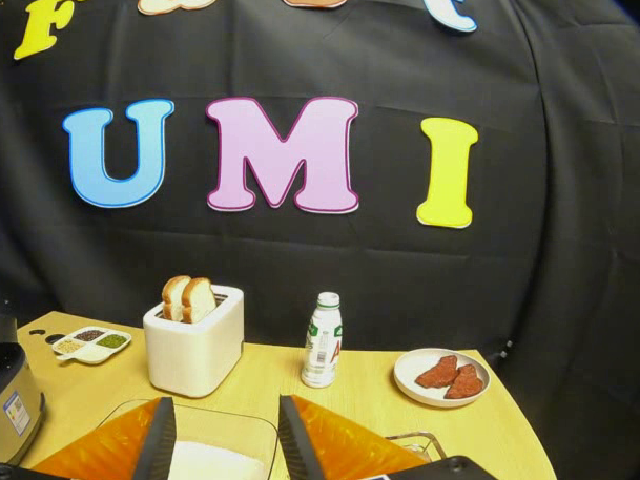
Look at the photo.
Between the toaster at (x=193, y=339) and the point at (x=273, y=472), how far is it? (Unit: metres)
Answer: Approximately 0.256 m.
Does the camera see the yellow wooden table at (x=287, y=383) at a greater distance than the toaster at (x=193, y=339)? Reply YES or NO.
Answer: YES.
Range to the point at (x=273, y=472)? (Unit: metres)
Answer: Approximately 0.351 m.
